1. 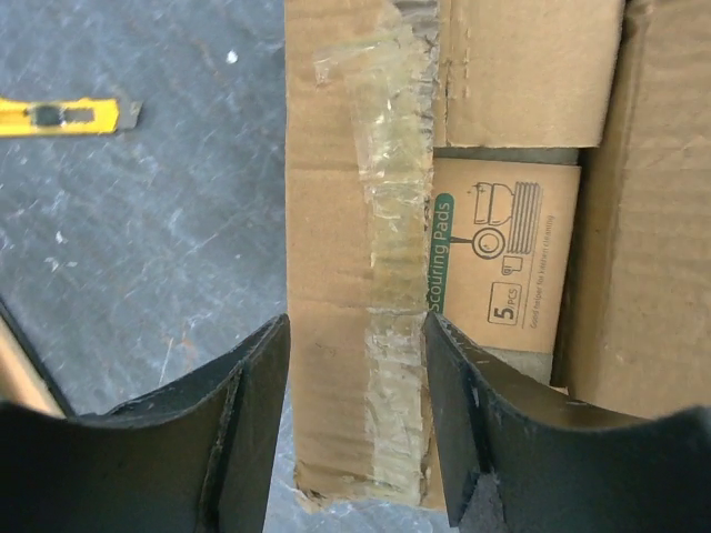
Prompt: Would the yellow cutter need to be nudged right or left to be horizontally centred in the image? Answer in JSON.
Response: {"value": "right"}

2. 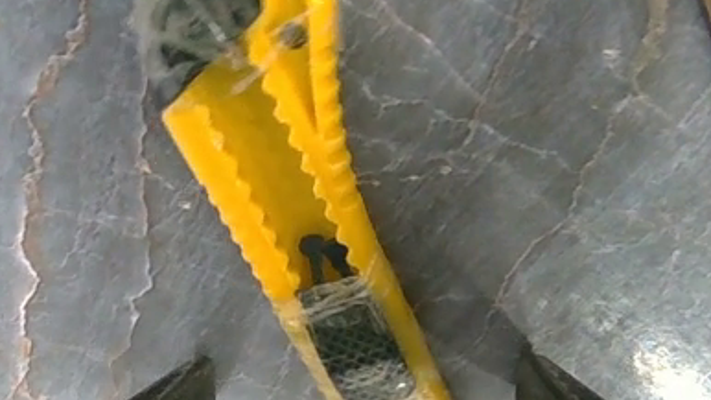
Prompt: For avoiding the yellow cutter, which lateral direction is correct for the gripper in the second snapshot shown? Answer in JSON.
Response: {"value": "right"}

